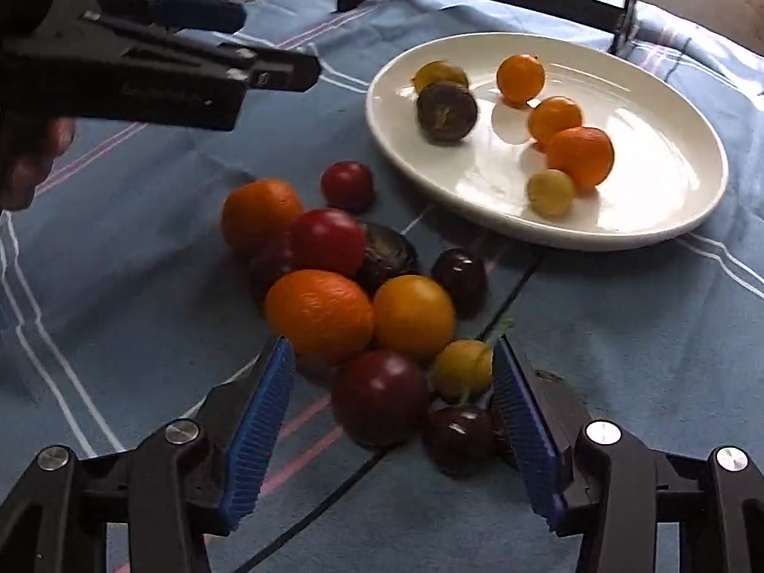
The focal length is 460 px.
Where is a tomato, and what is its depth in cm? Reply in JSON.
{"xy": [327, 240], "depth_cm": 18.4}
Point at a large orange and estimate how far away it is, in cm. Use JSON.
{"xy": [319, 311], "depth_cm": 16.3}
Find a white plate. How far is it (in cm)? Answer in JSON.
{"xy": [667, 179], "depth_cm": 27.2}
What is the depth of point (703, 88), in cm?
39.5
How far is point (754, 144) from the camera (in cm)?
32.4
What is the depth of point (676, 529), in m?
0.13
